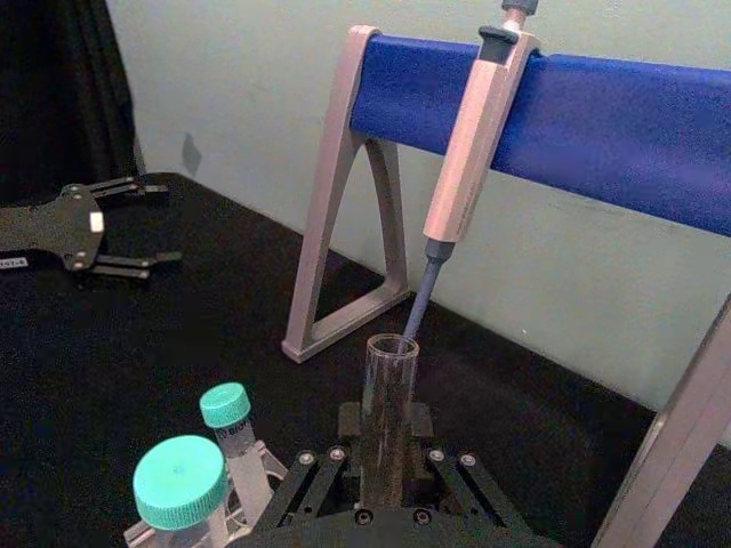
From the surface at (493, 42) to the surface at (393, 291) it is 11.8 in.
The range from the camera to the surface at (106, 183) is 14.6 in.
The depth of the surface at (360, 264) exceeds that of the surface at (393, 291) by 3.0 in.
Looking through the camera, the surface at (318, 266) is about 14.9 in away.
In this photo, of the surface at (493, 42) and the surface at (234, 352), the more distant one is the surface at (234, 352).
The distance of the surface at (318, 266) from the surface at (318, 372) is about 3.8 in.
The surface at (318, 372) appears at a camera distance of 15.8 in.
